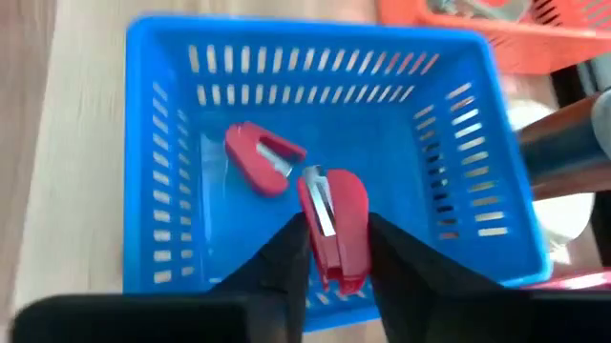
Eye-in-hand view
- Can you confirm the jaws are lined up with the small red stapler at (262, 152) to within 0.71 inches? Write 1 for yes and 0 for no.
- 0
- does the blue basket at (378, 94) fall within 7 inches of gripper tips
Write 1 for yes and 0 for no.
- 1
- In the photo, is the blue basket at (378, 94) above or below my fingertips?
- above
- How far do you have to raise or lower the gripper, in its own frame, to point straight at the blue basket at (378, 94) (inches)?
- up by 1.4 inches
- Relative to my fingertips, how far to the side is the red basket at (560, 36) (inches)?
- right by 4.7 inches
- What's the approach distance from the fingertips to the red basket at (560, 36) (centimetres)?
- 7.7 centimetres
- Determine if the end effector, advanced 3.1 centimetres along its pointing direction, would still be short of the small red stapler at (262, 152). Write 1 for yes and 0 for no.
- 1
